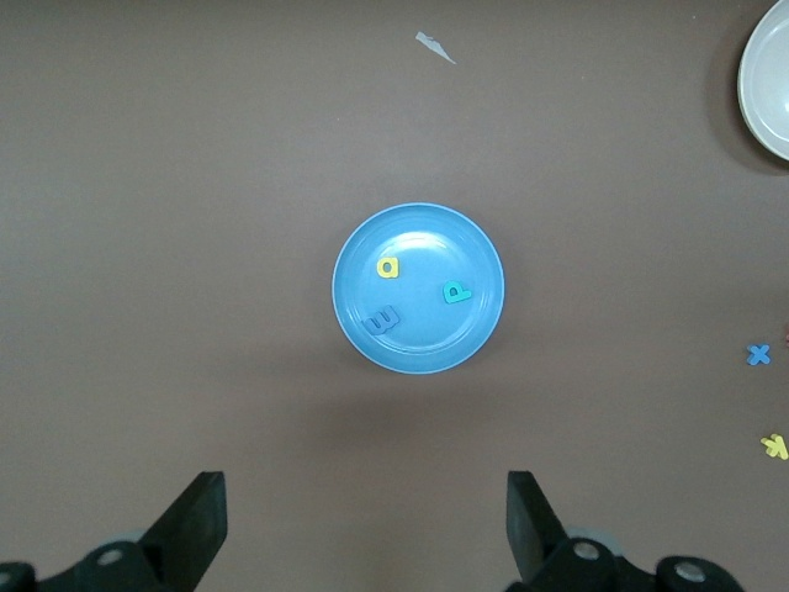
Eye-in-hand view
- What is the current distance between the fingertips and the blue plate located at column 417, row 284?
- 16.2 in.
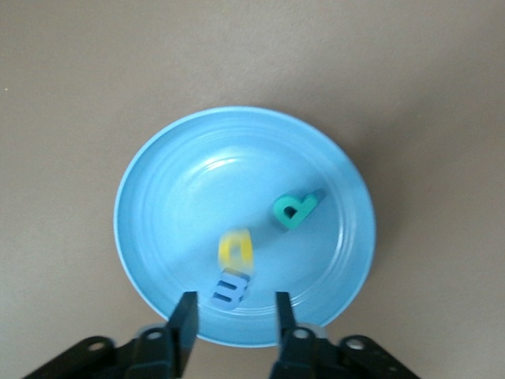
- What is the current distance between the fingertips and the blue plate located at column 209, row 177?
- 4.2 in.
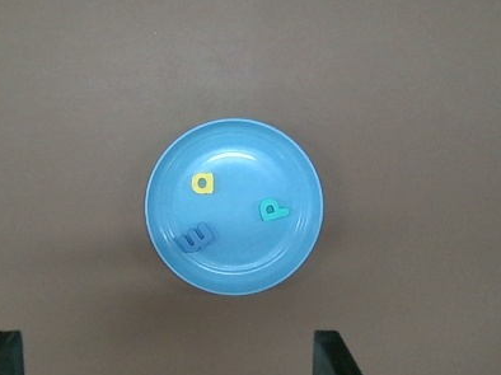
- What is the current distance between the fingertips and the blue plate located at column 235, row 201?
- 15.9 in.
